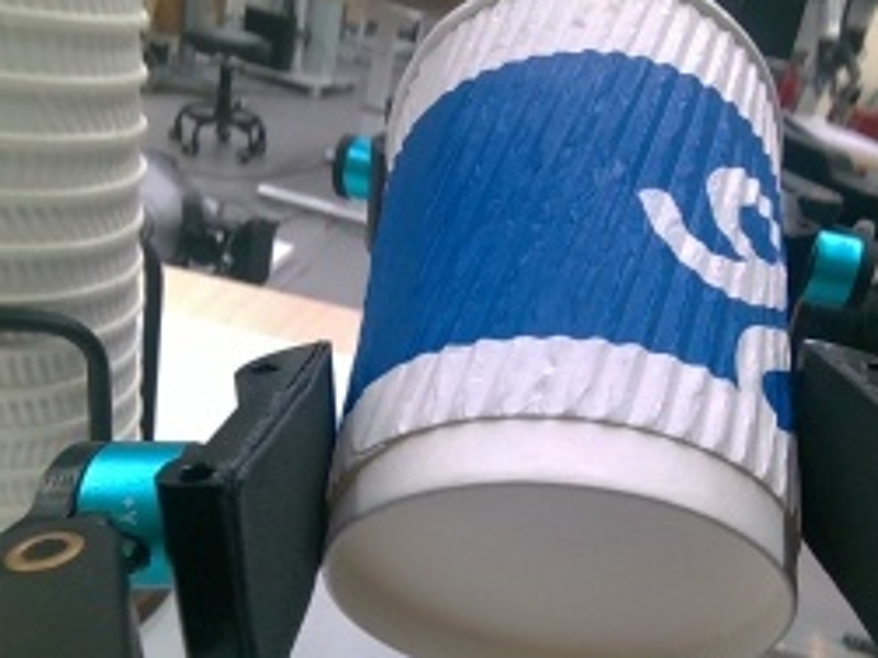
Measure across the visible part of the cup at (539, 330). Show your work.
Actual size: about 5.4 cm
Edge pixels: (362, 330), (788, 330)
Size in pixels = 788 - 362 = 426 px
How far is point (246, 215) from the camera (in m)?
2.022
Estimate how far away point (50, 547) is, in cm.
6.8
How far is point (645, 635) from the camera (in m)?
0.092
